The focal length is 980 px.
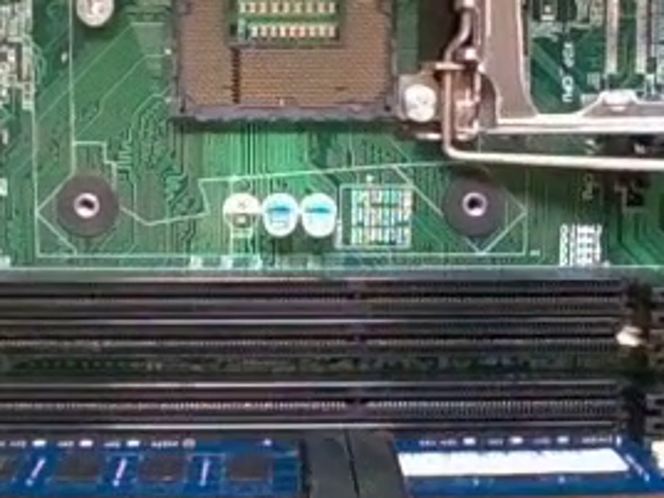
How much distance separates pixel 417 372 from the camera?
192 mm

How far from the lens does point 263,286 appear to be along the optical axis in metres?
0.187

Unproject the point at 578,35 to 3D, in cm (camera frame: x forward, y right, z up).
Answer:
(18.8, 4.7, 4.1)

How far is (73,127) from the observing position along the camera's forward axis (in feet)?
0.608

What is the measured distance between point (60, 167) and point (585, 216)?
0.336 ft

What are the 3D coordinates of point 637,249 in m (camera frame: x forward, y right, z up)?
(0.196, 0.060, 0.000)

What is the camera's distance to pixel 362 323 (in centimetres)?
18.9

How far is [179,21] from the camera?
182 mm

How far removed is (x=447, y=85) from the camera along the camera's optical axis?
0.603ft

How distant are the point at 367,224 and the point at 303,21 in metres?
0.041

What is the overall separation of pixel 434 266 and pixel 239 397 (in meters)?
0.046

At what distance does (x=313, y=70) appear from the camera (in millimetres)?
185

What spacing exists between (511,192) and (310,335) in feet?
0.157

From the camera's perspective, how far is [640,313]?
18.9cm

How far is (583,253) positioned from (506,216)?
0.056 ft

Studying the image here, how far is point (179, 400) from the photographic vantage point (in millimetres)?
189

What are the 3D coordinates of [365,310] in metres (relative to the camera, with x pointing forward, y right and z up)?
(0.189, 0.006, -0.012)

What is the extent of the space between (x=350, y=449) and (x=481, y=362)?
0.043m
